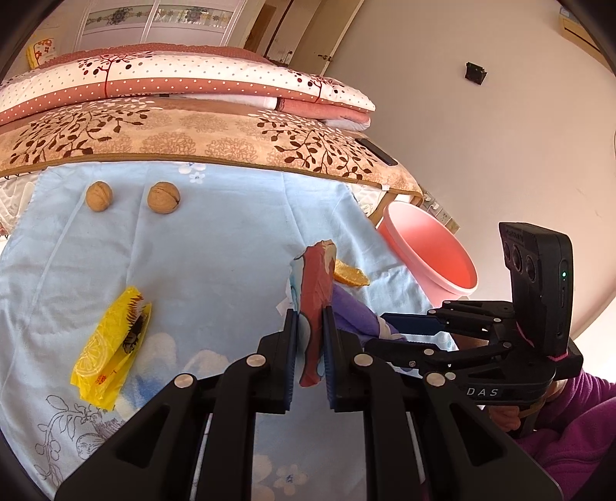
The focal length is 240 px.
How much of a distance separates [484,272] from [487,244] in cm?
16.8

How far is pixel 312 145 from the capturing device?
52.1 centimetres

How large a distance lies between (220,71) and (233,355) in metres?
0.630

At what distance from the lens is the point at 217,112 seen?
45.3 cm

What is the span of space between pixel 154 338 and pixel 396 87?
6.911ft

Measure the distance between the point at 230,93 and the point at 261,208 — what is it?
1.484ft

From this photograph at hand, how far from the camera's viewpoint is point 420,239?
19.15 inches

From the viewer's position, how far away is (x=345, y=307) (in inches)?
6.57

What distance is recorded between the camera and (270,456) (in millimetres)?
116

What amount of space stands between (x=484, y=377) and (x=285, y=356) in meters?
0.117

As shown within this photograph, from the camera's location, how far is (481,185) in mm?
1110

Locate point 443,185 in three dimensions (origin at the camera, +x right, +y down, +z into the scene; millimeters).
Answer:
(879, -444, 1323)

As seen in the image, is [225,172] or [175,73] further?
[175,73]

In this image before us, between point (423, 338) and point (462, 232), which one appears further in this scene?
point (462, 232)

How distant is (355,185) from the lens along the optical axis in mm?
624

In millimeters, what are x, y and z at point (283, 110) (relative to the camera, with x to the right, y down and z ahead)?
(-75, -433, 621)

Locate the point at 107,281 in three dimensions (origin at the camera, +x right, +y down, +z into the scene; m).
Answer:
(-0.174, 0.023, 0.149)

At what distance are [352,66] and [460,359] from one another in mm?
2600

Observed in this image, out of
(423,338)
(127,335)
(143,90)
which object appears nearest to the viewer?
(127,335)

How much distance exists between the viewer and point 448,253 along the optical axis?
448 mm

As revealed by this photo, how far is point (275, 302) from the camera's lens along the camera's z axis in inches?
8.49

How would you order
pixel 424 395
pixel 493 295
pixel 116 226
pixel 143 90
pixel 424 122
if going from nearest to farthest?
pixel 424 395
pixel 116 226
pixel 143 90
pixel 493 295
pixel 424 122

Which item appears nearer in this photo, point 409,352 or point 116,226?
point 409,352
